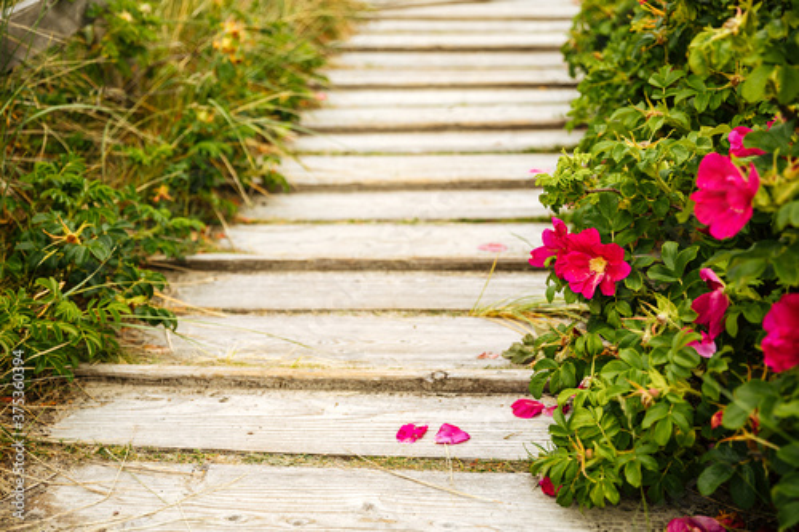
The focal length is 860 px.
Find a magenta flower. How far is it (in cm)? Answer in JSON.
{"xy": [710, 312], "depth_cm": 83.7}
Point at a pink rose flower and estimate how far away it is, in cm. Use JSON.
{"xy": [724, 195], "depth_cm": 75.2}
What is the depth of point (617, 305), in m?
0.935
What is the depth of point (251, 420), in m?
1.013
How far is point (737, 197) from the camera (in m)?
0.730
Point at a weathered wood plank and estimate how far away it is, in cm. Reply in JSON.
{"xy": [323, 500], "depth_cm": 89.8}
